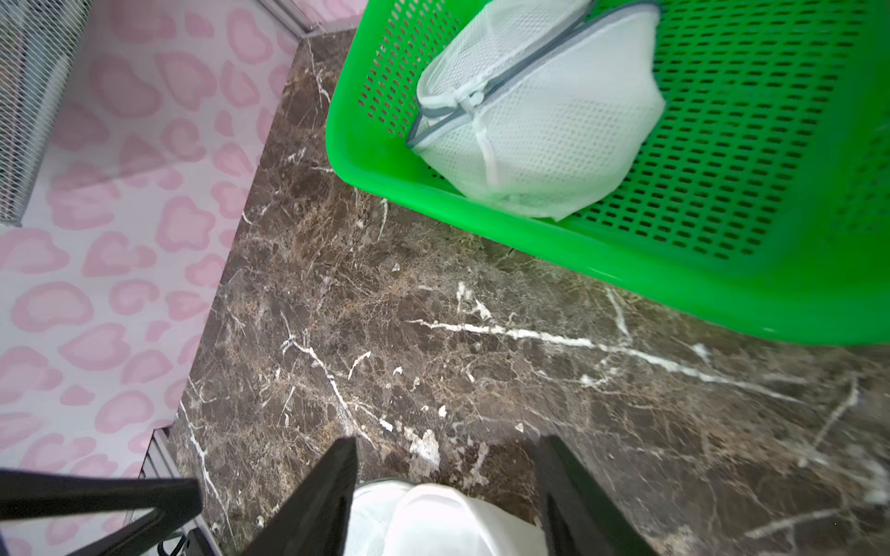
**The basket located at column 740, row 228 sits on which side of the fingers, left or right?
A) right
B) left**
A

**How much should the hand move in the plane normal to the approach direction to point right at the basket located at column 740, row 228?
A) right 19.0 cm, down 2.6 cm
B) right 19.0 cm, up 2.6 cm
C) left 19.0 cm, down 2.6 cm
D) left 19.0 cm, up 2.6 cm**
B

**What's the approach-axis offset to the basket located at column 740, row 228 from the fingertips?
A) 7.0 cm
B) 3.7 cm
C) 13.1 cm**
C

